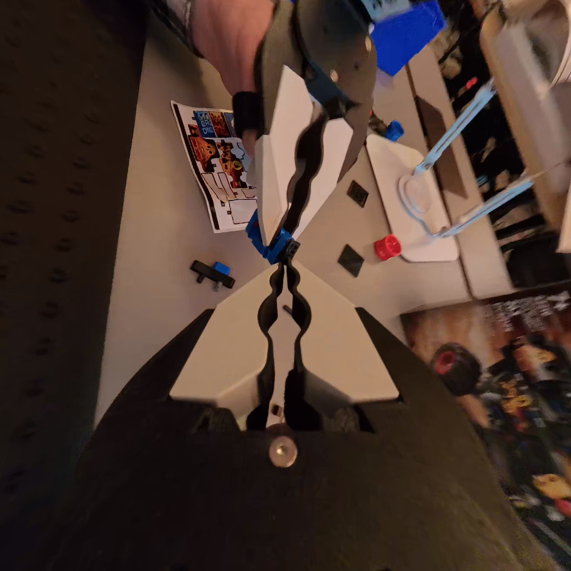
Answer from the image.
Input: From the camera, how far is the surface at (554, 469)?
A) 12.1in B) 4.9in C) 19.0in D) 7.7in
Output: D
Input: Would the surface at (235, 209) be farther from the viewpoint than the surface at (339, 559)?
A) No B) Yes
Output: B
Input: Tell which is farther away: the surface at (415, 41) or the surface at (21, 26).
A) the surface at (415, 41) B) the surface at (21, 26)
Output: A
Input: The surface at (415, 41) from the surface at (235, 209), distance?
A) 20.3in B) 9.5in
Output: A
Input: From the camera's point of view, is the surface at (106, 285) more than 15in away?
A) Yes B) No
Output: B
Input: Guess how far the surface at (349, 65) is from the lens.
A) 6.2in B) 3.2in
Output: A
